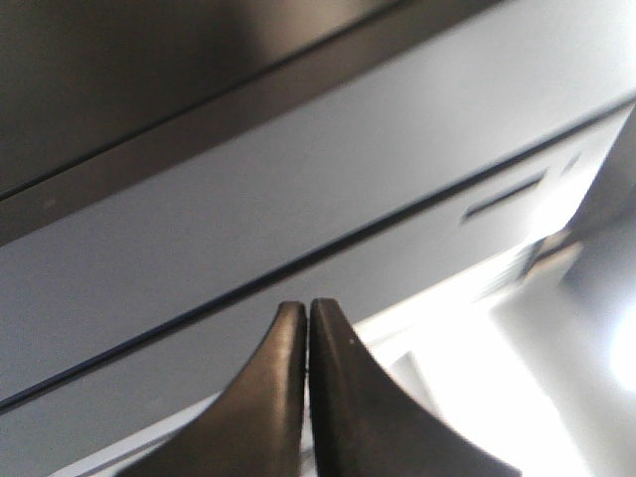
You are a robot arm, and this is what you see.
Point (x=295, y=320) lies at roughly 104 mm from the camera.
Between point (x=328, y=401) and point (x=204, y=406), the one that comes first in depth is point (x=328, y=401).
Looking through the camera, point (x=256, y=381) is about 81 mm away.
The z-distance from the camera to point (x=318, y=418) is 85 mm.
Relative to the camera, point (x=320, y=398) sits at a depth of 86 mm.
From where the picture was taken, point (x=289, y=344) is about 94 mm away.
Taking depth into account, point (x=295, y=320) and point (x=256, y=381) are 25 mm apart.
